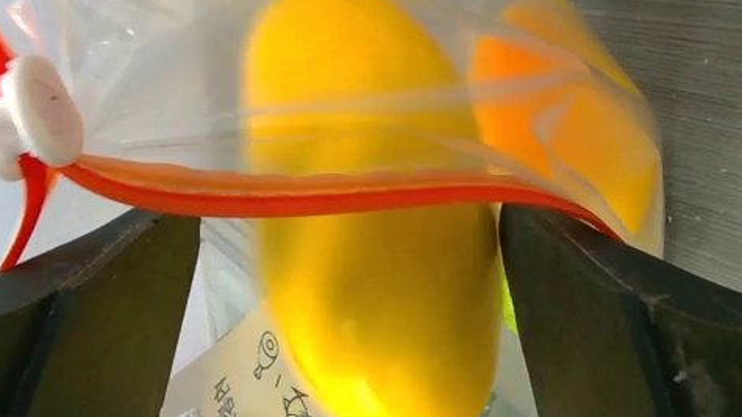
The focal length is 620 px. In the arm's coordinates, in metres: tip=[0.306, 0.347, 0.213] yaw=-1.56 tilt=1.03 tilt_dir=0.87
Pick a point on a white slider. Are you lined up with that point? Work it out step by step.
White slider: pixel (33, 119)
Where the gripper would land if lowered straight down: (707, 88)
Error right in the image: about 0.009 m (measured parallel to the ground, though from here the point appears left of the landing spot)
Error up in the image: about 0.034 m (measured parallel to the ground, though from here the point appears below the landing spot)
Image right, in the arm's axes = (cos(yaw), sin(yaw)) = (cos(-1.56), sin(-1.56)) = (0.011, -1.000)
Image up, in the arm's axes = (-sin(yaw), cos(yaw)) = (1.000, 0.011)
Move = error right * image right + error up * image up = 0.009 * (0.011, -1.000) + 0.034 * (1.000, 0.011) = (0.034, -0.009) m
Target = tip + move = (0.306, 0.347) + (0.034, -0.009) = (0.340, 0.338) m
Length of the move = sqrt(0.034^2 + (-0.009)^2) = 0.035 m
Lined up (within 0.02 m)? 0.035 >= 0.02, so no
